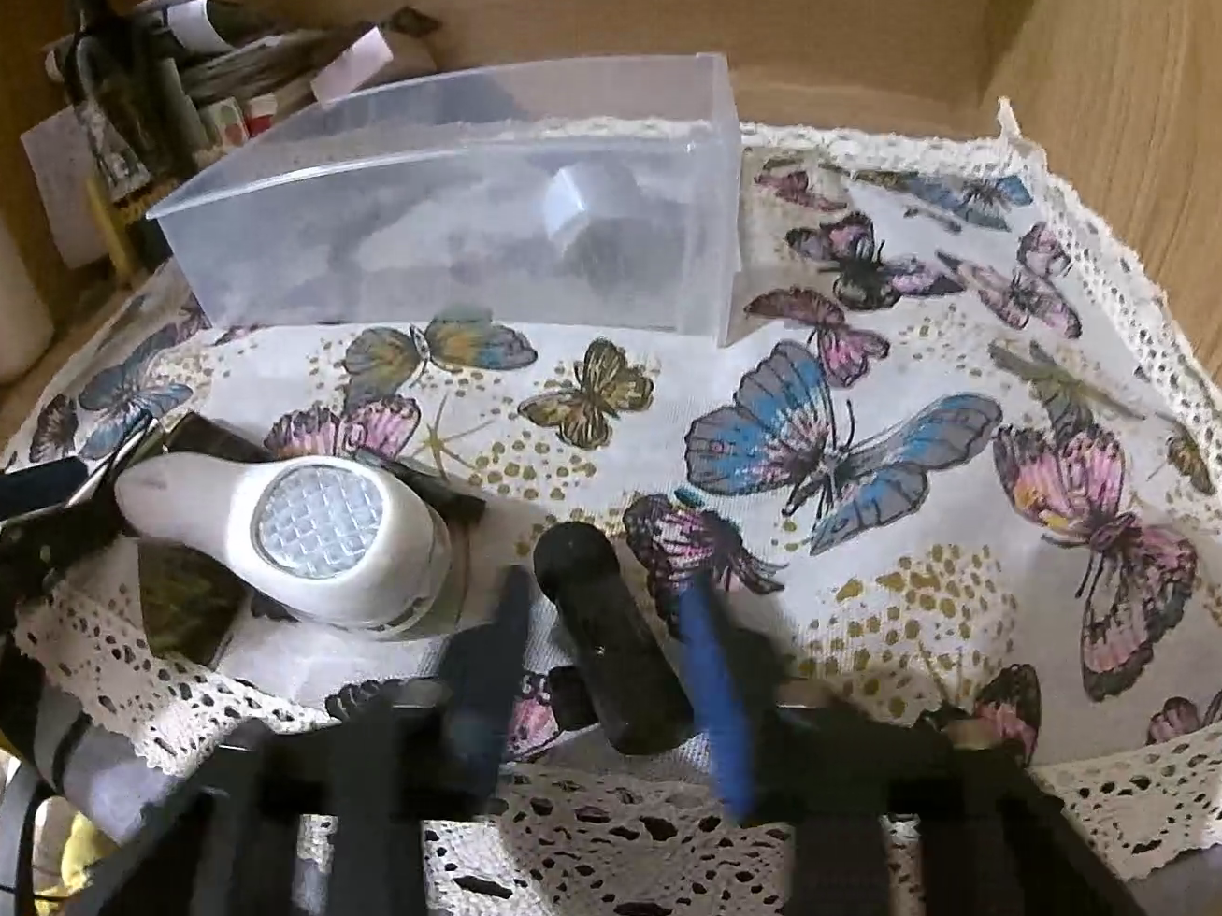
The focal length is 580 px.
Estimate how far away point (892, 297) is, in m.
0.210
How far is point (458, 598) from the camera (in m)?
0.137
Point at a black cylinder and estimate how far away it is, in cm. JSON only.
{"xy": [611, 640], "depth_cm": 10.7}
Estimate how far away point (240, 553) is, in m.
0.115
